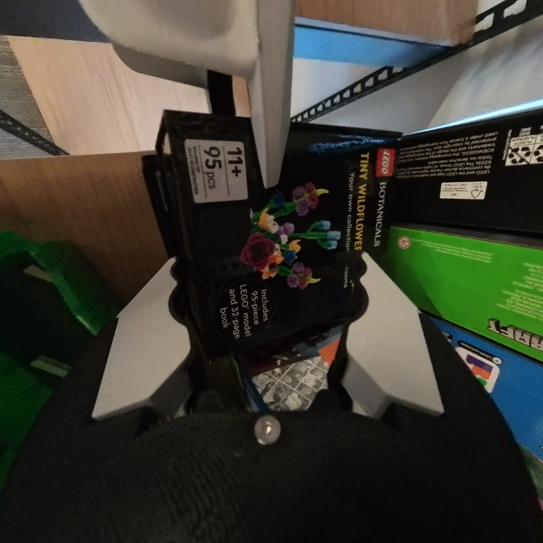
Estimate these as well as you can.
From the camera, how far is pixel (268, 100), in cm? About 8.1 centimeters.
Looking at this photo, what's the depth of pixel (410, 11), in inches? About 10.0 inches.
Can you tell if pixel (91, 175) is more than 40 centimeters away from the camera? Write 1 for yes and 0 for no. 0
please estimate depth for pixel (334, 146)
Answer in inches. About 5.0 inches.
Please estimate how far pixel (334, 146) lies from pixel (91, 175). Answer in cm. About 16.7 centimeters.
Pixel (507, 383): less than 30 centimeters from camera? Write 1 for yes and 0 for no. 1
